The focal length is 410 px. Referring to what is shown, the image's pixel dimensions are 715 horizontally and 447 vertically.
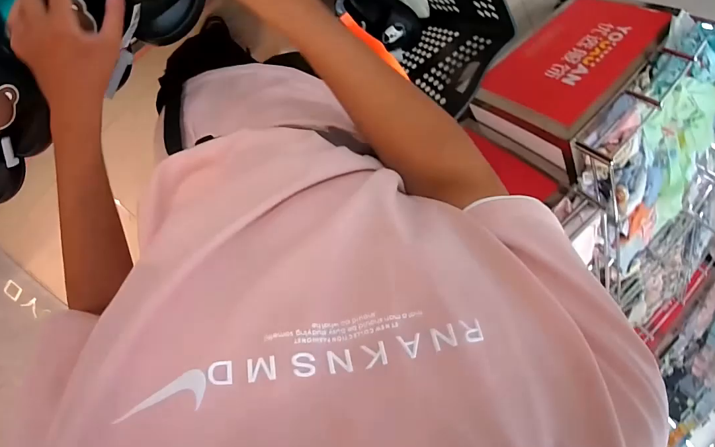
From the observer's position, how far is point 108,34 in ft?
0.920

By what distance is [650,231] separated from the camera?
1309mm

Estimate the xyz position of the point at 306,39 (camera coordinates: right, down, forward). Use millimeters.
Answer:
(-43, -168, 344)

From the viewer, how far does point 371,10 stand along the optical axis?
1.100 m

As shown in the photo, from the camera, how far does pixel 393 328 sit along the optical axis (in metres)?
0.211

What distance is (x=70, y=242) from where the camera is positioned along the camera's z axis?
0.328 metres

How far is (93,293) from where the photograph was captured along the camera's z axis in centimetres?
34.7

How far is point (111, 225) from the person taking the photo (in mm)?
356

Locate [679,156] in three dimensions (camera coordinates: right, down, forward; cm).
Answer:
(121.9, -19.9, 114.3)

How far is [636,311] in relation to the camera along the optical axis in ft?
5.120

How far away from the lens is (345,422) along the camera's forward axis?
175 millimetres
